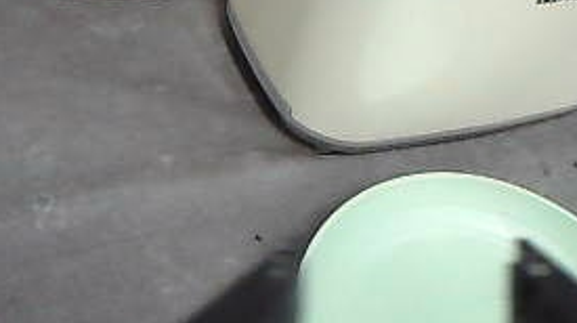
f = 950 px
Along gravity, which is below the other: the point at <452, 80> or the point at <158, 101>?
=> The point at <158, 101>.
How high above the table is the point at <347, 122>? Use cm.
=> 3.6 centimetres.
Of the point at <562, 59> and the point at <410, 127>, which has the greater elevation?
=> The point at <562, 59>.
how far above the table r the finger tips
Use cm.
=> 28.9 centimetres.
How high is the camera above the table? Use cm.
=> 39.4 centimetres.
